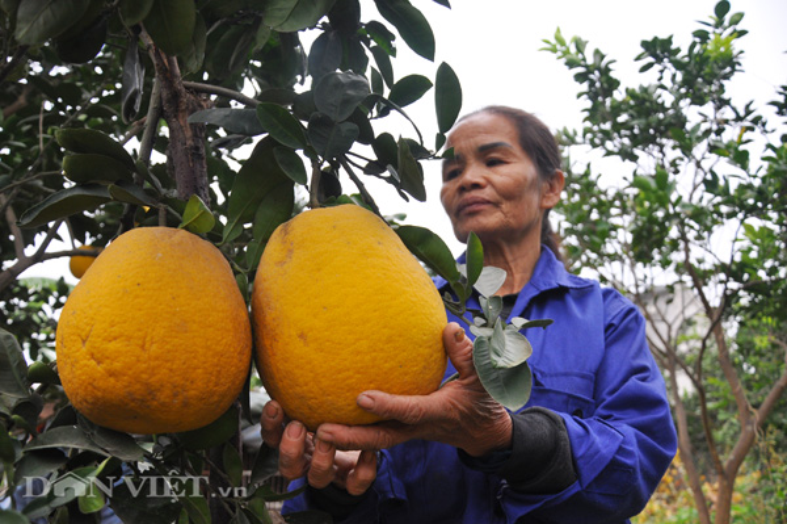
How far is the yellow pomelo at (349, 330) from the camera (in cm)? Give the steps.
Opposite edges: (349, 204), (349, 424)
Physical size ≈ 27.0 cm
Size in the image = 424 − 204 = 220 px
Focal length ≈ 630 px
Depth = focal length × physical size ÷ size in the image = 630 × 27.0 ÷ 220 = 77.3 cm
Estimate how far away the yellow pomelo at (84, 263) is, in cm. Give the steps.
Opposite edges: (99, 247), (75, 278)
Physical size ≈ 12.3 cm
Size in the image = √((99 − 75)² + (278 − 247)²) = 39 px
Depth = focal length × physical size ÷ size in the image = 630 × 12.3 ÷ 39 = 198.7 cm
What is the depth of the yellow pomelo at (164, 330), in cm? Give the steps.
Opposite edges: (153, 226), (153, 434)
Physical size ≈ 23.6 cm
Size in the image = 434 − 226 = 208 px
Depth = focal length × physical size ÷ size in the image = 630 × 23.6 ÷ 208 = 71.5 cm
